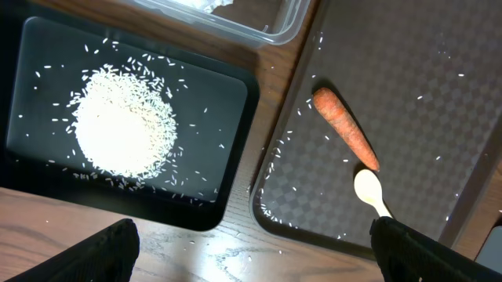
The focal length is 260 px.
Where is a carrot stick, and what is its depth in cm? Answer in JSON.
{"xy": [332, 110], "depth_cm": 29.2}
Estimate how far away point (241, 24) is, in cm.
28.6
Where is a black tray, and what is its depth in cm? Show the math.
Pixel: (48, 37)
Opposite edges: (83, 204), (134, 36)
Apparent span = sqrt((134 - 83)^2 + (204 - 36)^2) = 176 px
Real span: about 19.6 cm
Distance from the camera = focal length * real span / apparent span = 260 * 19.6 / 176 = 29.0 cm
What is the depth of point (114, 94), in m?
0.29
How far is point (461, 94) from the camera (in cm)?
32.5
